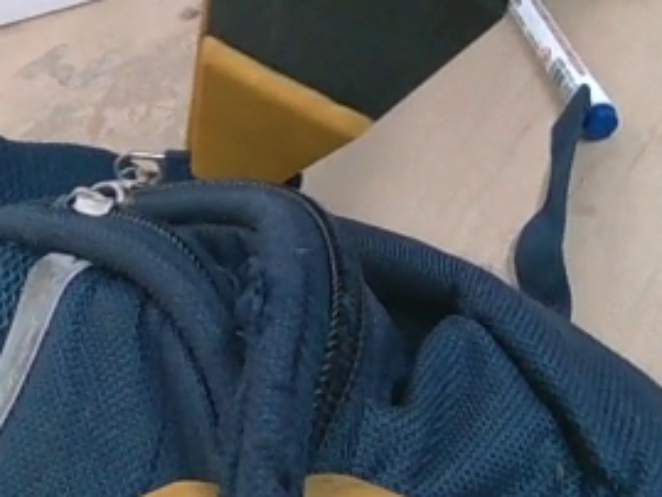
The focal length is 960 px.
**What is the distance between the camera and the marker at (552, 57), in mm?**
401 mm

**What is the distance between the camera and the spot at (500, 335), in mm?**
137 mm

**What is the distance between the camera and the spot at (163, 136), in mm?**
433 mm

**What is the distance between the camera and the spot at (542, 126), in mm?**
382 mm

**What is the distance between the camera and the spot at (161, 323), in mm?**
129 mm

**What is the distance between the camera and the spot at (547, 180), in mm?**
361 mm

